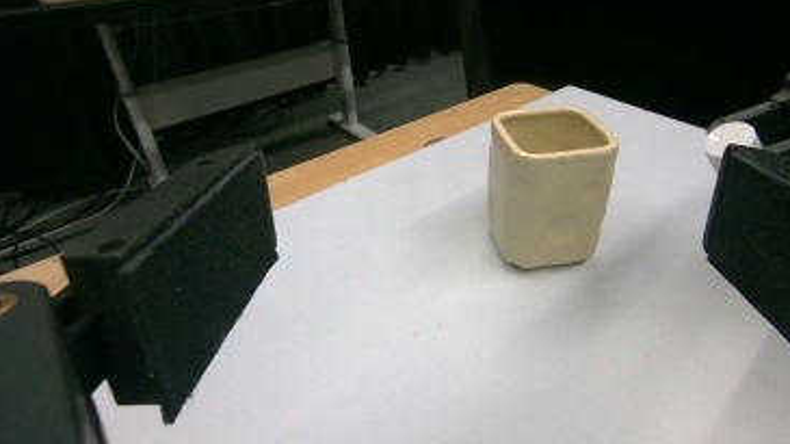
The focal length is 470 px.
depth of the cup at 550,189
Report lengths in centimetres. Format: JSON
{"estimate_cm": 33.5}

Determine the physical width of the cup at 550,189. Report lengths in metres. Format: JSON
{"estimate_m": 0.095}

